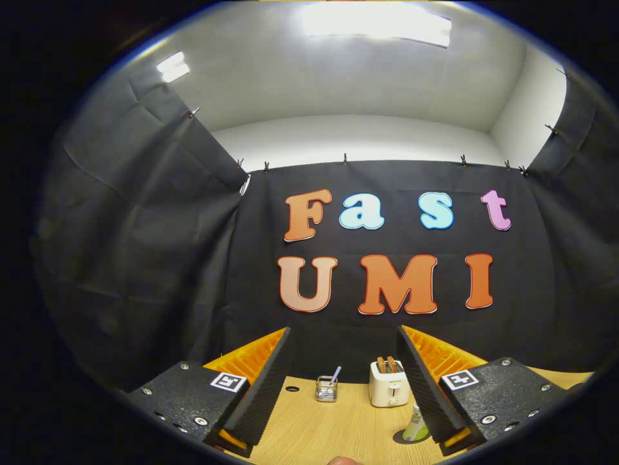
Find the distance between the white toaster at <389, 383> and the camera.
Answer: 16.2 inches
Quick one: depth of the spot at <187, 248>?
Answer: 32.8 inches
Please give distance of the spot at <332, 315> from the spot at <187, 248>.
Answer: 27.9 inches
